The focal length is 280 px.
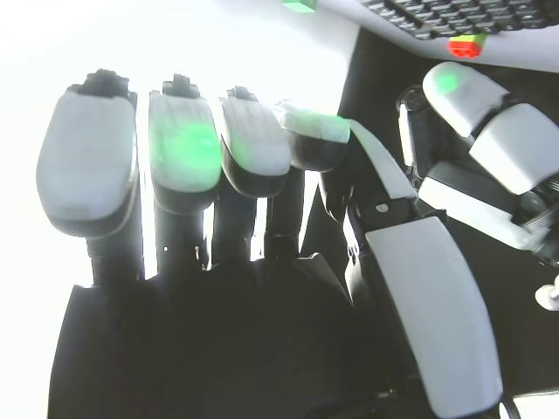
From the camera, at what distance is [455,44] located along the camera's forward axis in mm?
307
